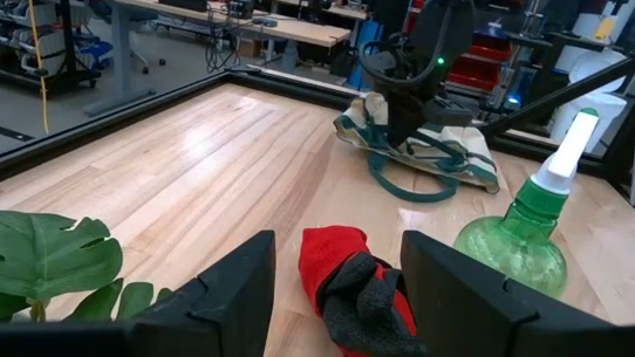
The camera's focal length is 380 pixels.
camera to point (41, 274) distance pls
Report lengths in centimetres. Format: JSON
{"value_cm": 11.1}
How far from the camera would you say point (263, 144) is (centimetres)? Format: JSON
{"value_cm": 53.9}
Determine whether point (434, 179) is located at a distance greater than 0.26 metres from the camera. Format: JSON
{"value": true}
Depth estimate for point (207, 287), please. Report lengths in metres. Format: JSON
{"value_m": 0.071}
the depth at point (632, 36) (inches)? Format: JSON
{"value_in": 145.0}
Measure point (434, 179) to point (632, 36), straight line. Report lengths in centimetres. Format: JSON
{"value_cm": 444.3}
